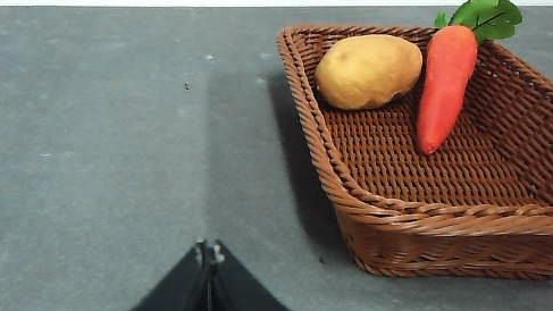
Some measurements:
After a pan to centre the potato that stops halfway, on which side of centre does the potato remain, right or left?
A. left B. right
Answer: B
If the goal is to get the carrot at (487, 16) nearer the photo's vertical midline, should I tap its right or left side?
A. right B. left
Answer: A
If the camera were pointing due south, would the carrot be east or west of the potato?
A. west B. east
Answer: A
Turn the image a quarter turn anticlockwise: which of the potato or the carrot is then nearer the left-hand edge?
A. the potato B. the carrot
Answer: B
